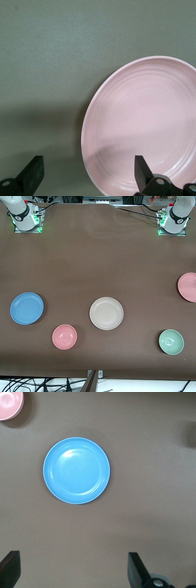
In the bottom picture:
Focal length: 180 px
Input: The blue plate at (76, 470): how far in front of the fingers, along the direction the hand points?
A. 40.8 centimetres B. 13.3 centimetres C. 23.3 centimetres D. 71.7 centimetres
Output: A
